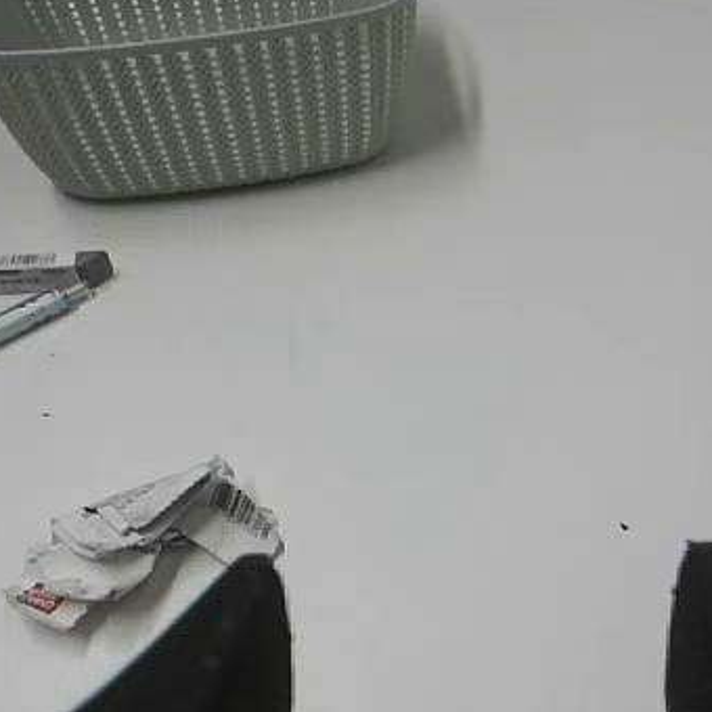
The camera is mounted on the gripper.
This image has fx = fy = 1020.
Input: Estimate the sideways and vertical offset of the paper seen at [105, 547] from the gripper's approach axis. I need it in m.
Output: 0.128m left, 0.117m down
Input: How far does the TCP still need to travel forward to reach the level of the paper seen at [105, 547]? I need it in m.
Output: about 0.212m
